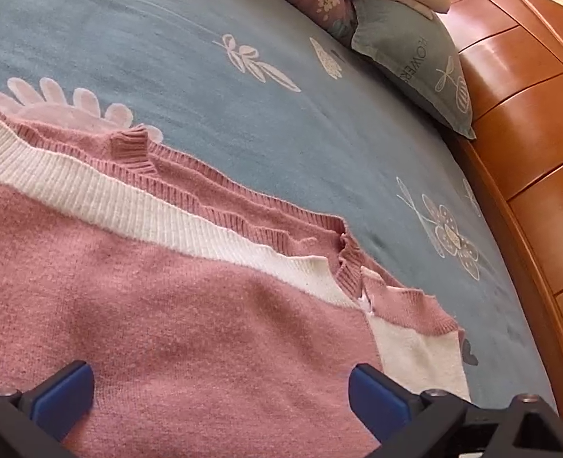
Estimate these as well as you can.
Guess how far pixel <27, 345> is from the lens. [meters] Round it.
about 0.13 meters
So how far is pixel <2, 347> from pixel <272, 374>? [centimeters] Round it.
about 12 centimeters
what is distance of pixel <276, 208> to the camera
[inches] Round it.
about 12 inches
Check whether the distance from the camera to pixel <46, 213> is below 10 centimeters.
no
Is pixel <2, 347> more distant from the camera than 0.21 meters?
no
